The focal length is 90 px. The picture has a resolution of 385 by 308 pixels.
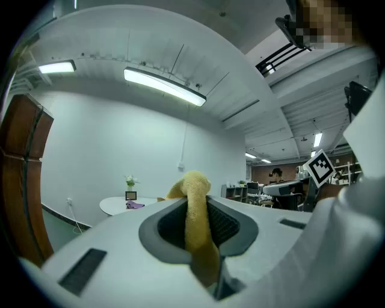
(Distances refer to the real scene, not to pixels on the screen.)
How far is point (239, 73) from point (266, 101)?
0.69m

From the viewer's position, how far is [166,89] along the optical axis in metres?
1.02

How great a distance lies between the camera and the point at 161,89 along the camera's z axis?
1019 mm

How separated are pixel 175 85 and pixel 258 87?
1.12 metres

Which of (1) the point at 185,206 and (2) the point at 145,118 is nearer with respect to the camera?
(1) the point at 185,206

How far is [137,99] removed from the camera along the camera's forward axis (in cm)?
127.5

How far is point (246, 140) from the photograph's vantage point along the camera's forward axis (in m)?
3.07

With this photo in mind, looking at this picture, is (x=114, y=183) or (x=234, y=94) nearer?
(x=114, y=183)

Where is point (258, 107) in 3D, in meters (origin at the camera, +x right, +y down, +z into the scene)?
(1.202, -0.852, 1.383)

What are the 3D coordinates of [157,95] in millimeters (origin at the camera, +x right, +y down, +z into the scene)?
(-672, -1078, 1466)

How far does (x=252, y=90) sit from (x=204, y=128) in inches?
44.42

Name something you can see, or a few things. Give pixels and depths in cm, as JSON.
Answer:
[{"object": "cloth", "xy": [196, 222], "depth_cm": 7.9}]

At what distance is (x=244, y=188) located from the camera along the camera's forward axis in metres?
2.10

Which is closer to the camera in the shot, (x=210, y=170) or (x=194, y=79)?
(x=194, y=79)

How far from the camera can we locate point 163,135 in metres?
1.44

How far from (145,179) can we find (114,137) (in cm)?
77.5

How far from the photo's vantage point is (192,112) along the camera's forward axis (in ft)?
5.88

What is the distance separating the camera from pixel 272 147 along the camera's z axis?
10.644 feet
